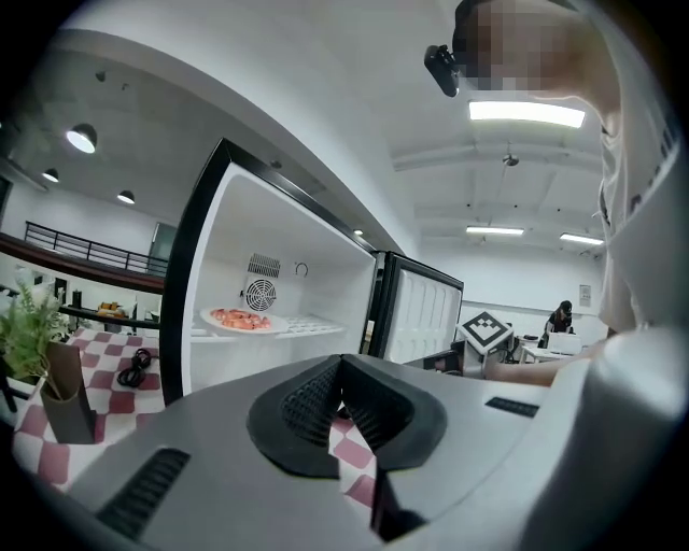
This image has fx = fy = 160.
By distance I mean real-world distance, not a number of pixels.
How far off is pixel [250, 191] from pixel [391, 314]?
15.2 inches
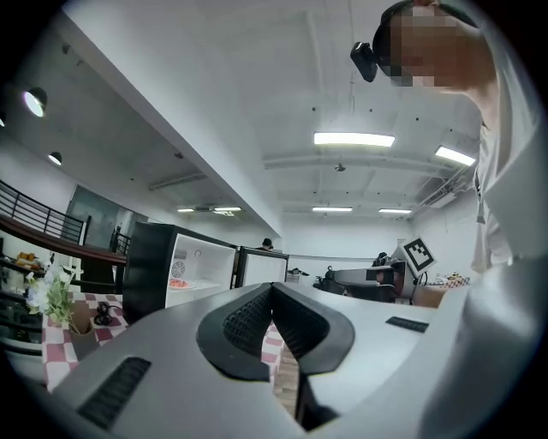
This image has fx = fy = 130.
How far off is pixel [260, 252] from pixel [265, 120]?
100.4 inches
